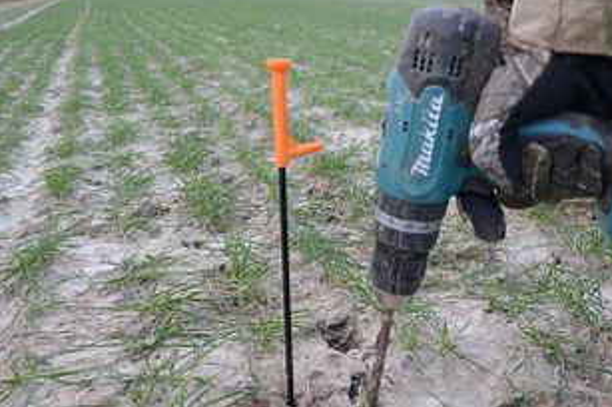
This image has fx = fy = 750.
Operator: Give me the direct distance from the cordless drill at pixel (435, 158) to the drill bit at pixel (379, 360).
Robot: 17.5 centimetres
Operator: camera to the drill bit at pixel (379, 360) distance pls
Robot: 60.7 centimetres
